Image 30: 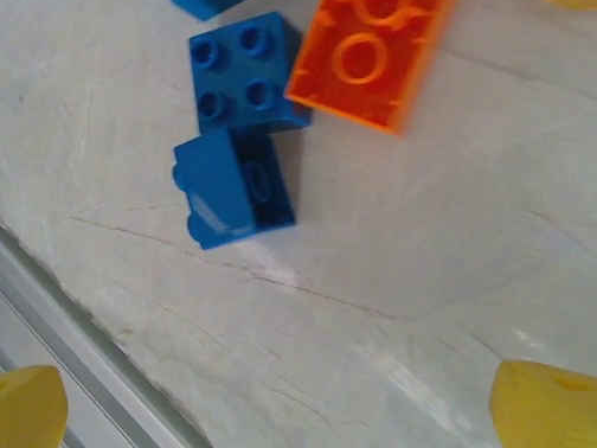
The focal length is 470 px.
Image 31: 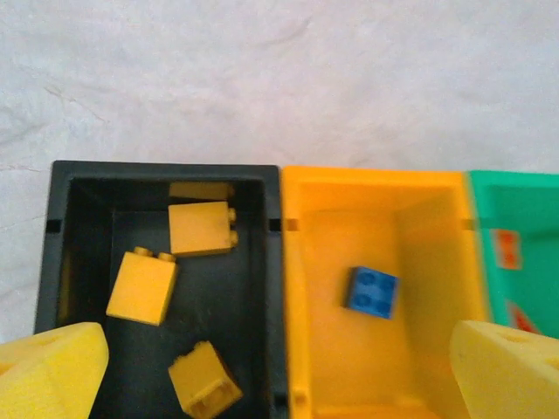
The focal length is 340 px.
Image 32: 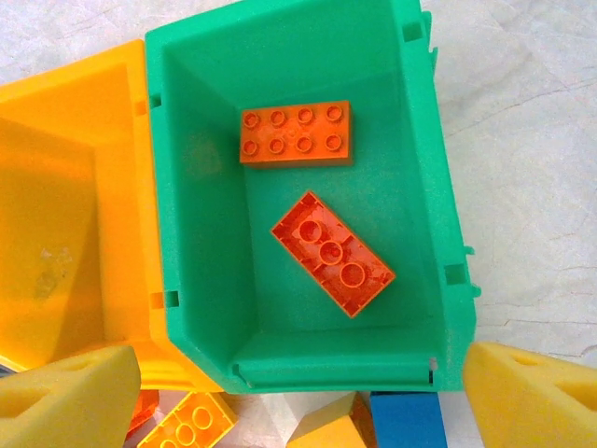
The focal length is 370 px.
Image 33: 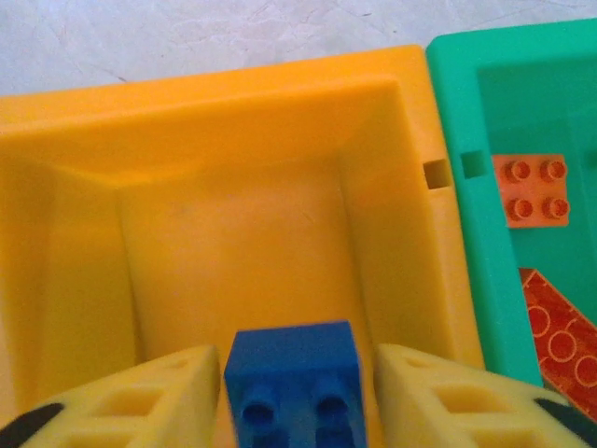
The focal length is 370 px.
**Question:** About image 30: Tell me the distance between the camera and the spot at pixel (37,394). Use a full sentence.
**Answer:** In camera coordinates, the spot at pixel (37,394) has a depth of 0.082 m.

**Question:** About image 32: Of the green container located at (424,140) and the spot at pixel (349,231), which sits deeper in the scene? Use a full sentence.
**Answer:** Looking at the green container located at (424,140) and the spot at pixel (349,231), the one further back is the spot at pixel (349,231).

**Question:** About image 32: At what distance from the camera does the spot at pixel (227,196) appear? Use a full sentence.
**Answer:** The spot at pixel (227,196) is at a depth of 0.203 m.

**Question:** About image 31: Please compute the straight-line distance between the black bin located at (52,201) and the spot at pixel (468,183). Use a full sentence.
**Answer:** Between the black bin located at (52,201) and the spot at pixel (468,183), the distance is 0.238 m.

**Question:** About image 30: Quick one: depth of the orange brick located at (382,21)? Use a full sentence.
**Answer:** The depth of the orange brick located at (382,21) is 0.119 m.

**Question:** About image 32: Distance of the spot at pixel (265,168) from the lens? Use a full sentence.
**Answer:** Relative to the camera, the spot at pixel (265,168) sits at a depth of 0.226 m.

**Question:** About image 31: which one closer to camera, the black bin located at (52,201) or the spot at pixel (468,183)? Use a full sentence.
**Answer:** Comparing how far the black bin located at (52,201) and the spot at pixel (468,183) are from the camera, the nearer is the black bin located at (52,201).

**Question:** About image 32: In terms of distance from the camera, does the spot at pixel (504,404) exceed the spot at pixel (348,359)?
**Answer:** No

